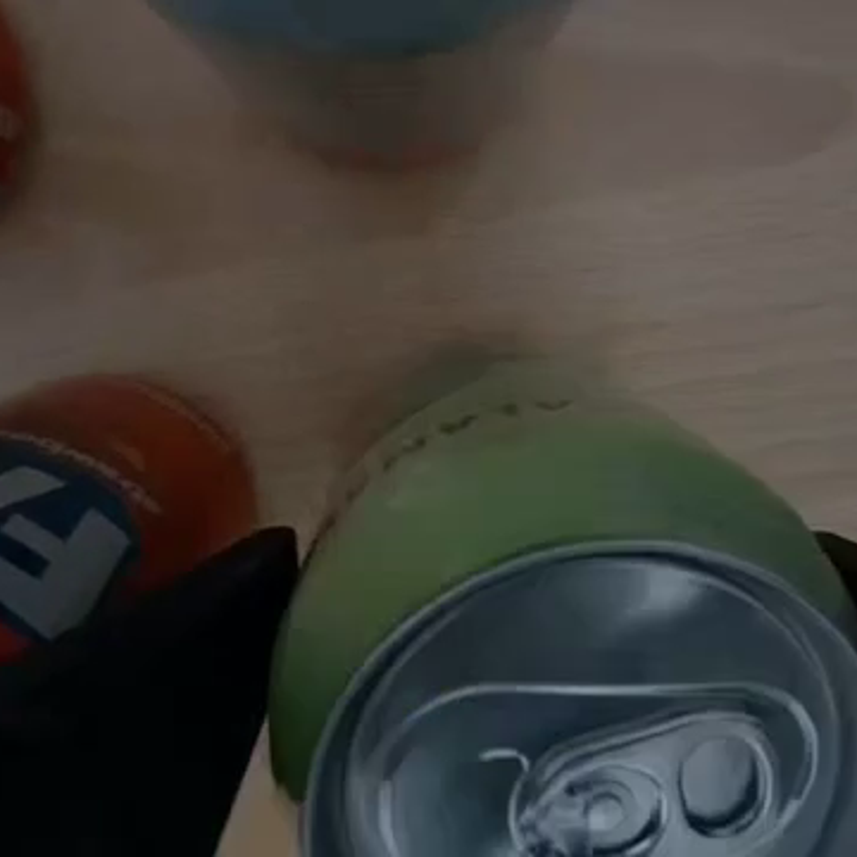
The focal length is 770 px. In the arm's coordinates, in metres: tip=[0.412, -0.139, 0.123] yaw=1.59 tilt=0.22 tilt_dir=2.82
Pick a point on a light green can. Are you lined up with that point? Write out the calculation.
Light green can: pixel (574, 643)
Spot straight below the gripper: (554, 570)
Error right in the image ≈ -0.004 m
Error up in the image ≈ 0.004 m
Image right, in the arm's axes = (cos(yaw), sin(yaw)) = (cos(1.59), sin(1.59)) = (-0.019, 1.000)
Image up, in the arm's axes = (-sin(yaw), cos(yaw)) = (-1.000, -0.019)
Move = error right · image right + error up · image up = -0.004 · (-0.019, 1.000) + 0.004 · (-1.000, -0.019) = (-0.004, -0.004) m
Target = tip + move = (0.412, -0.139) + (-0.004, -0.004) = (0.408, -0.143) m
Length of the move = √((-0.004)² + (-0.004)²) = 0.006 m
Lined up (within 0.02 m)? 0.006 < 0.02, so yes
